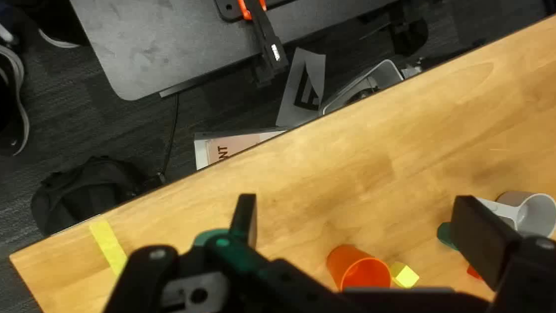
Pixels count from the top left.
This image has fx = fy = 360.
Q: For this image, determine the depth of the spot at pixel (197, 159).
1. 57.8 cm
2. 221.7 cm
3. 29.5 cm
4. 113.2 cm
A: 4
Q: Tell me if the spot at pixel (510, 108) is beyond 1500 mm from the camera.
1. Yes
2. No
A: 2
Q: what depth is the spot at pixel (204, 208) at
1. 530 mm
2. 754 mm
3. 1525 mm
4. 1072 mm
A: 1
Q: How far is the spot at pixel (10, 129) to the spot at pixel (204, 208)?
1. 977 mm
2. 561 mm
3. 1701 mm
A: 1
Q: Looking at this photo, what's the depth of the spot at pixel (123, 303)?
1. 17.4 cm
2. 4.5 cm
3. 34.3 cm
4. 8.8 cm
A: 4
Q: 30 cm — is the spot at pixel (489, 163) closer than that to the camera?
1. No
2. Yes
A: 1
